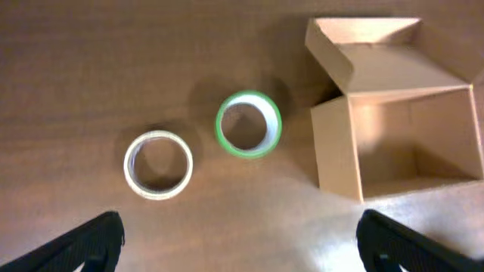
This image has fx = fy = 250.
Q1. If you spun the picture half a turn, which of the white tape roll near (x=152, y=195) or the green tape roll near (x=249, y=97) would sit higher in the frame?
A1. the white tape roll

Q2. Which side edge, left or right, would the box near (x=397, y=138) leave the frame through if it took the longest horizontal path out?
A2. left

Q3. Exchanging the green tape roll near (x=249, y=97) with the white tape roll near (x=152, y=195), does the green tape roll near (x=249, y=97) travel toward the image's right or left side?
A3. left

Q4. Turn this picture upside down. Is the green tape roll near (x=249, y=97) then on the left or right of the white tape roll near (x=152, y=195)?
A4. left

